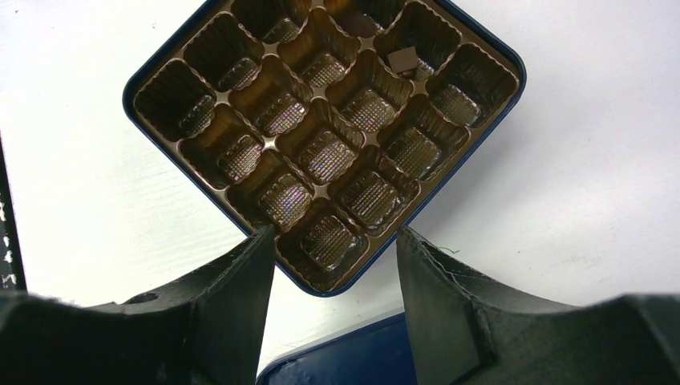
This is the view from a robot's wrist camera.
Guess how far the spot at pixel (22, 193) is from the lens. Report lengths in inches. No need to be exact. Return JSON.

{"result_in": 11}

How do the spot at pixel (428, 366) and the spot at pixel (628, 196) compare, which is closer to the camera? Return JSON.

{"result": "spot at pixel (428, 366)"}

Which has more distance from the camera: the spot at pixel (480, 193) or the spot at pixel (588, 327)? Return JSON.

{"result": "spot at pixel (480, 193)"}

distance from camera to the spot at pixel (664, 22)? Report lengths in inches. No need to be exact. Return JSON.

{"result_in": 10}

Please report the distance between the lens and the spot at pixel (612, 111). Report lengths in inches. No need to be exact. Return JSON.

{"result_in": 10}

